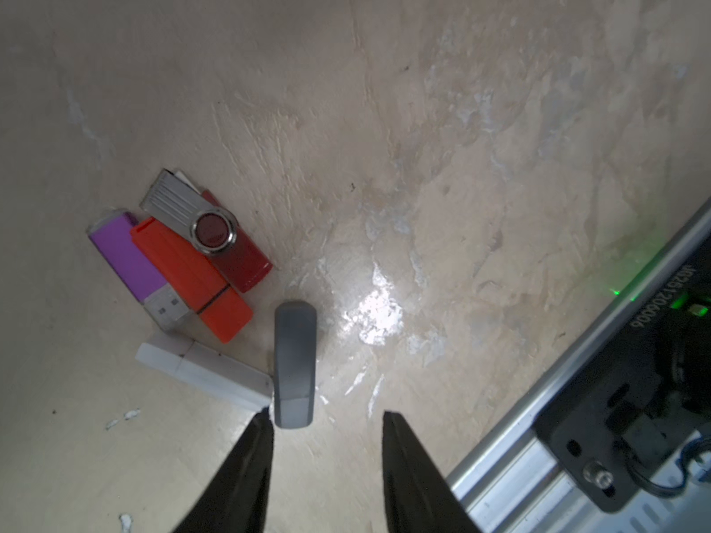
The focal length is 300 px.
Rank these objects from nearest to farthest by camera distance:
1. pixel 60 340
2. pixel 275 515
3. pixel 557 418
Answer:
pixel 60 340 → pixel 275 515 → pixel 557 418

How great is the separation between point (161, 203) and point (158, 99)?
0.122 ft

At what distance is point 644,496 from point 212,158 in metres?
0.294

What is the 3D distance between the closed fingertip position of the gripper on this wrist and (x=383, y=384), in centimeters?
5.6

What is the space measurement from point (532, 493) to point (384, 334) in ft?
0.423

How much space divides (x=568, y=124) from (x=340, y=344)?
0.148 metres

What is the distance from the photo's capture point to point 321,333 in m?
0.137

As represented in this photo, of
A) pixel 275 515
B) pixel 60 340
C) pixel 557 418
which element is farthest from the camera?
pixel 557 418

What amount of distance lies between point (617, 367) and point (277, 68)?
8.45 inches

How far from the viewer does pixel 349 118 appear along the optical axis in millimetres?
126

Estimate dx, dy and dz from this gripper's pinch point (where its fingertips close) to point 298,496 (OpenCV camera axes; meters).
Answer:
(-0.021, 0.057, 0.050)

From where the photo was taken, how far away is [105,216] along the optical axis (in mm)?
108

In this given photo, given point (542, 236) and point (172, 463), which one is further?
point (542, 236)

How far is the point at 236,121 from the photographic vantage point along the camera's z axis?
115 mm

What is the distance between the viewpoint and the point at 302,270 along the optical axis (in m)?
0.130

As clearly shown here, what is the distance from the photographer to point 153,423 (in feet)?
0.410

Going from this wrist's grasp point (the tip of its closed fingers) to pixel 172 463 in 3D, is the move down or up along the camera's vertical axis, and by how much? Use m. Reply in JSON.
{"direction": "down", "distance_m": 0.034}

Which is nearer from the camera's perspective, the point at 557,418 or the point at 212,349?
the point at 212,349

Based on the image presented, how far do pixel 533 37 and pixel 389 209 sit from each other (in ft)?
0.323

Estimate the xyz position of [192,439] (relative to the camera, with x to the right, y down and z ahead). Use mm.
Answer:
(-73, 72, 129)

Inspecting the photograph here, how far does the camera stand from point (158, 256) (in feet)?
0.357

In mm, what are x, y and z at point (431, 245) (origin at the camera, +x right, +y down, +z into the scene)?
(35, -10, 144)

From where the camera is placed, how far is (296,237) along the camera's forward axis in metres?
0.128

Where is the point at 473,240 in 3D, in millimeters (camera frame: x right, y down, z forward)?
(56, -12, 149)

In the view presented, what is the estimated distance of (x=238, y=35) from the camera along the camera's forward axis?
0.110 m

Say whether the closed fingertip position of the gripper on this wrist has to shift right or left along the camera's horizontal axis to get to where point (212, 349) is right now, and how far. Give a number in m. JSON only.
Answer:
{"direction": "left", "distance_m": 0.055}

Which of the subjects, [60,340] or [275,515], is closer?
[60,340]
